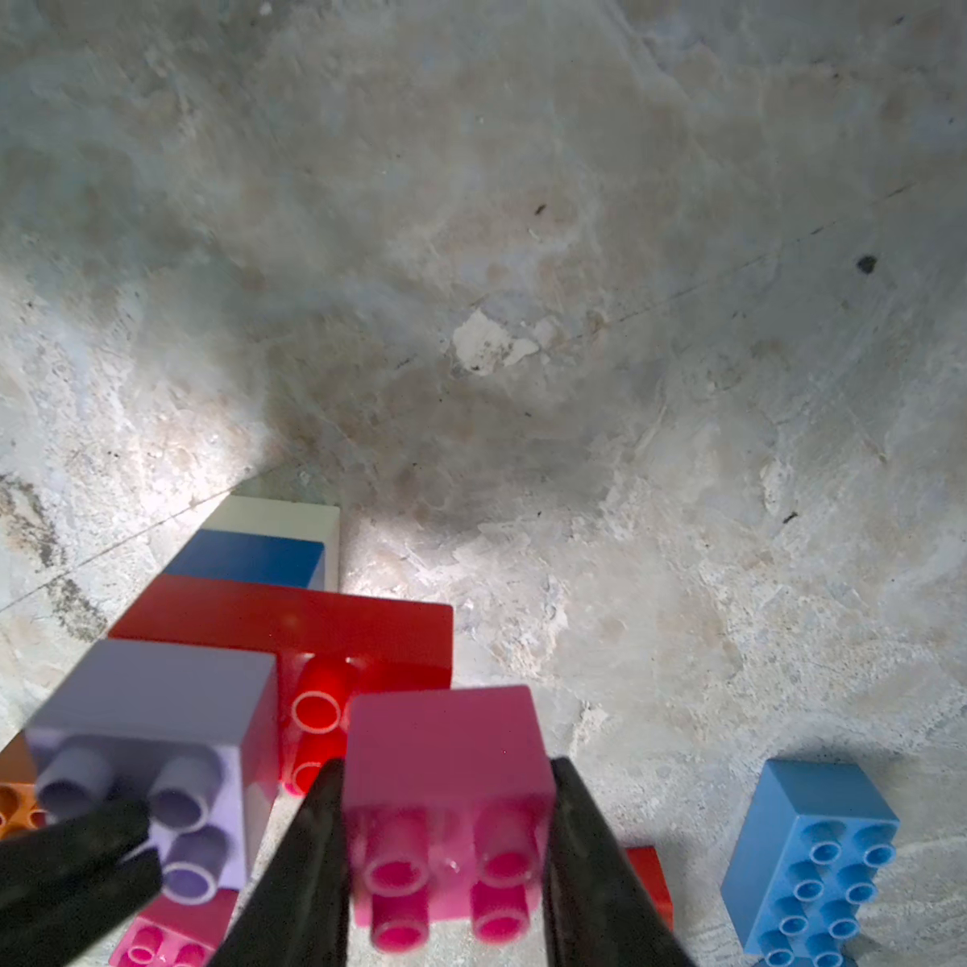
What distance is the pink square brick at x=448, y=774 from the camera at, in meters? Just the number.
0.081
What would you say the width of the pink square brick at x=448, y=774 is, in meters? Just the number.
0.030
